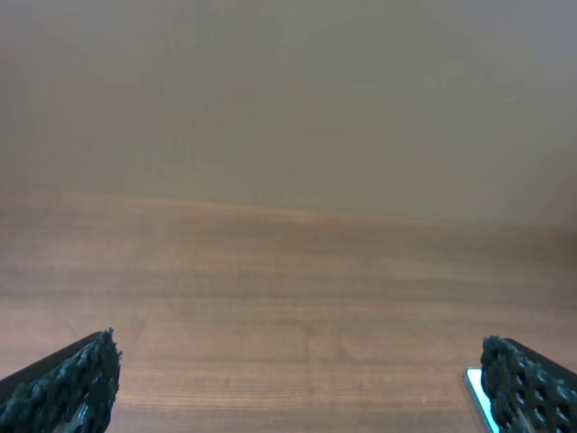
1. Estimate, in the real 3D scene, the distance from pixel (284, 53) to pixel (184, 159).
22.4 cm
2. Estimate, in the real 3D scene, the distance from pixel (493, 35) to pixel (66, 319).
66.1 cm
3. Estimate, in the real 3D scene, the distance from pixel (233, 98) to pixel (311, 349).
38.0 cm
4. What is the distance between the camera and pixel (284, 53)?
55.7 cm
